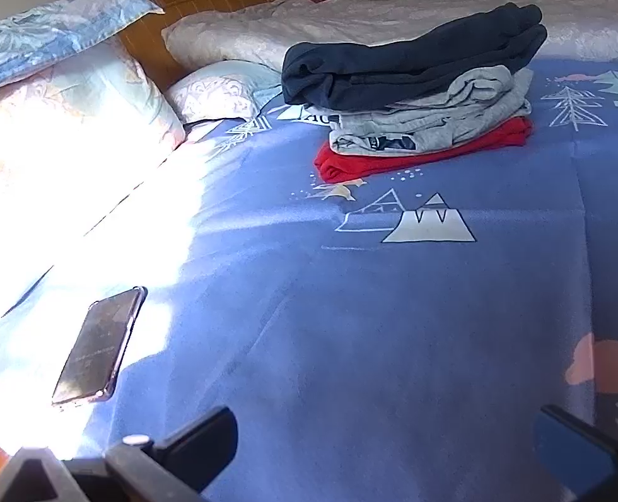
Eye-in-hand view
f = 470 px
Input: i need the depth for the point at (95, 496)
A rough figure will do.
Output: 0.08 metres.
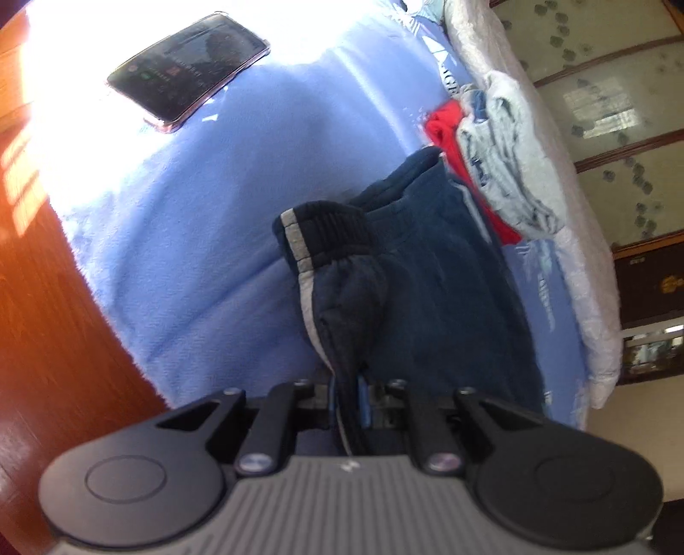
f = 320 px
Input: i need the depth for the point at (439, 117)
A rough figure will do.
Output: 0.40 metres.
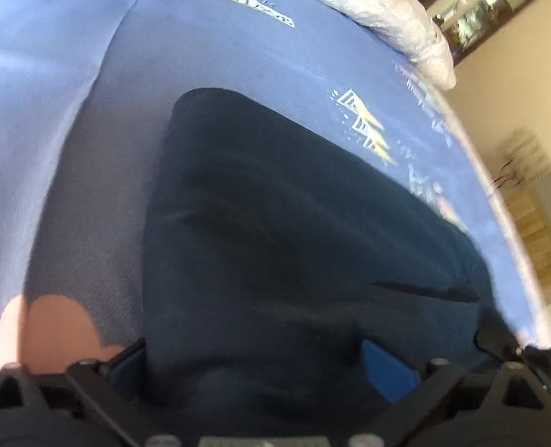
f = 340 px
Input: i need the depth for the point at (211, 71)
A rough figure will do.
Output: 0.28 metres.
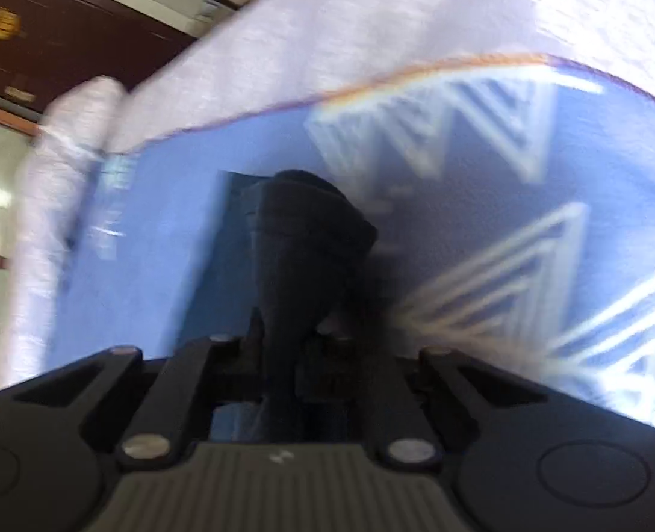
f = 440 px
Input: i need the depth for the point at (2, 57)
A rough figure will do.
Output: 1.65 metres.
